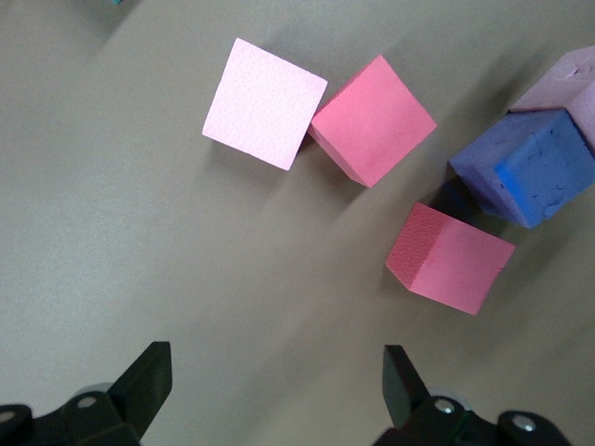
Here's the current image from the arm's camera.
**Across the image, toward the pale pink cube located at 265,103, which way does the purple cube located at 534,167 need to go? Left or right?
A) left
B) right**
A

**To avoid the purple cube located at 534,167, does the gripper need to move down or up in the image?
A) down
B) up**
A

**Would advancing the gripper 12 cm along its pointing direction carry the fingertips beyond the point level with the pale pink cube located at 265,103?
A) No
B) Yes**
B

